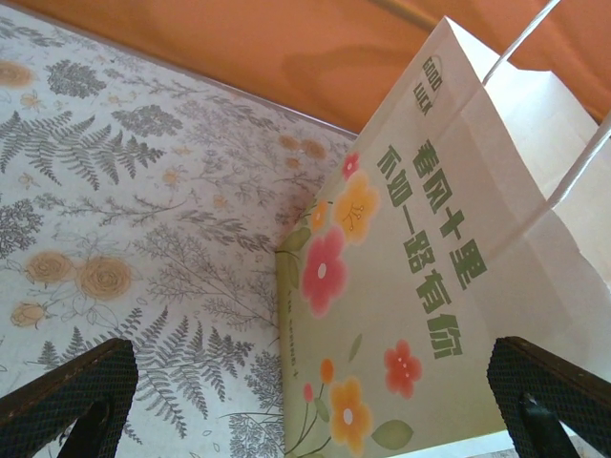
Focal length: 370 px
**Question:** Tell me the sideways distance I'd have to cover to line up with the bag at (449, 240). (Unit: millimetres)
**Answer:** Looks like 68 mm to the right.

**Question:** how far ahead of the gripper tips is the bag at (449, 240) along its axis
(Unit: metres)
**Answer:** Approx. 0.091 m.

